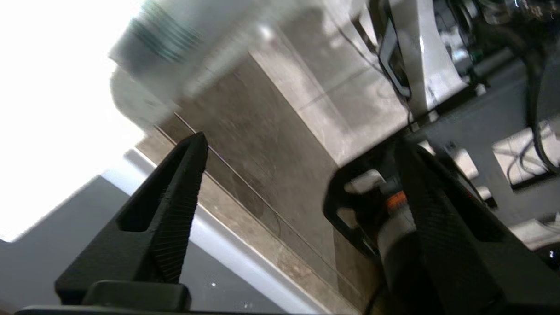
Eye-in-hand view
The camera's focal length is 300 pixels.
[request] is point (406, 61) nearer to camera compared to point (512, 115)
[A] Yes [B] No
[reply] B
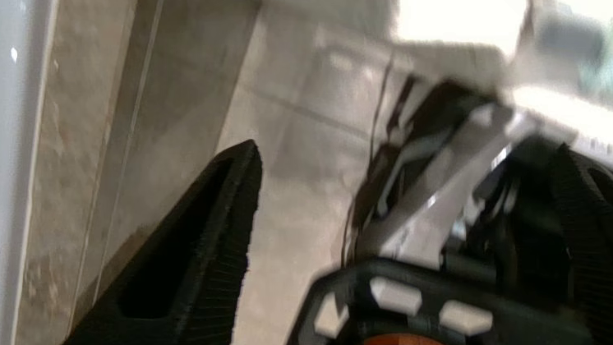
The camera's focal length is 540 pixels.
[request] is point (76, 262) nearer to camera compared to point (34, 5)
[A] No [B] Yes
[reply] A
